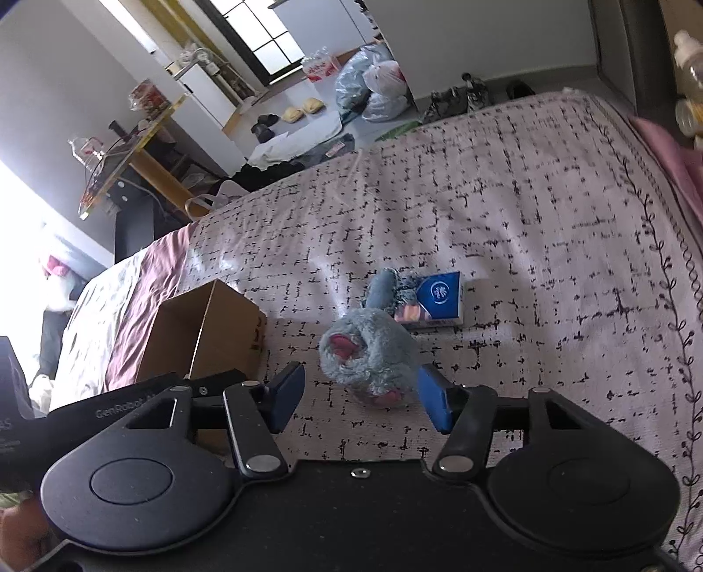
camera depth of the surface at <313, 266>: 45cm
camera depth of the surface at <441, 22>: 93cm
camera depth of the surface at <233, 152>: 175cm
